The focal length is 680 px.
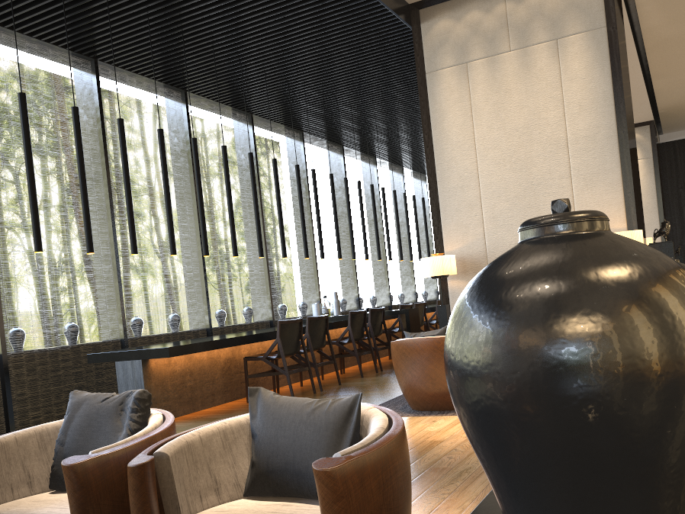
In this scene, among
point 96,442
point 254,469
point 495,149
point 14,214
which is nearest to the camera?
point 254,469

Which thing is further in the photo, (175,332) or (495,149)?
(175,332)

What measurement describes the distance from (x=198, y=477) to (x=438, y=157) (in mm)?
6056

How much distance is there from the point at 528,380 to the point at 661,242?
7062 mm

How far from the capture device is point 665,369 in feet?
2.08

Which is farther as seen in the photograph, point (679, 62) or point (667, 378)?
point (679, 62)

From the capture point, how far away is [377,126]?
39.3ft

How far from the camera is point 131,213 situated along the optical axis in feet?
20.8

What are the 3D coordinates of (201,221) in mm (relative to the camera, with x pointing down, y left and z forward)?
(-371, 1490, 7253)

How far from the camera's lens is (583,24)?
6911 mm

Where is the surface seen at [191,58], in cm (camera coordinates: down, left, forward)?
(-230, 175, 811)

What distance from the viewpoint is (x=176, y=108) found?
9.21m

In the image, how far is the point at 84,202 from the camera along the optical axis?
588cm

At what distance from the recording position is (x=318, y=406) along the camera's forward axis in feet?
6.62

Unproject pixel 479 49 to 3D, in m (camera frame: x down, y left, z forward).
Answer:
(-2.22, -1.48, 7.41)

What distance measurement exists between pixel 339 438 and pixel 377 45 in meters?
7.02

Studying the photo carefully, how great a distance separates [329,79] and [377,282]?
5965mm

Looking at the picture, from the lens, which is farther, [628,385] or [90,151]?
[90,151]

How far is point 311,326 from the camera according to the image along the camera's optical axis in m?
7.40

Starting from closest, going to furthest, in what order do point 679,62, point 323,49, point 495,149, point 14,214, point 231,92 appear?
point 495,149, point 323,49, point 231,92, point 679,62, point 14,214

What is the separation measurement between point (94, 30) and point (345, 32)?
2637mm

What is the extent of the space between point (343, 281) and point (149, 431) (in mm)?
10897

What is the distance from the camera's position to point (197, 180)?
23.9 feet
